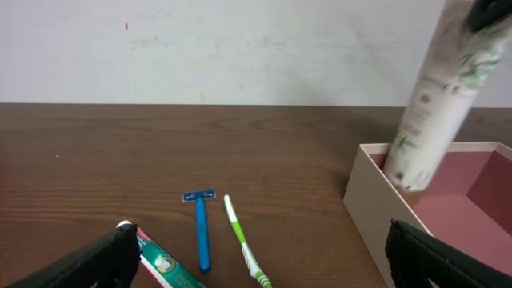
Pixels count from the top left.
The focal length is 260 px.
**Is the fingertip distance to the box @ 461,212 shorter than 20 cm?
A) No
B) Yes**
A

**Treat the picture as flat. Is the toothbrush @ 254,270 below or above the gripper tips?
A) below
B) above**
A

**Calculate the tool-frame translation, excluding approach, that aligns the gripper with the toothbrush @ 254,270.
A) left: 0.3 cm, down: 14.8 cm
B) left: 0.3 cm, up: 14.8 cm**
A

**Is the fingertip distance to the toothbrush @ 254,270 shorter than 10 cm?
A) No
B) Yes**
A

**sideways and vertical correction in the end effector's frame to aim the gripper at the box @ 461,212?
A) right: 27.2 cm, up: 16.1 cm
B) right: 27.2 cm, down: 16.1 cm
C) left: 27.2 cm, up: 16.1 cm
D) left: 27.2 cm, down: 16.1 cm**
B

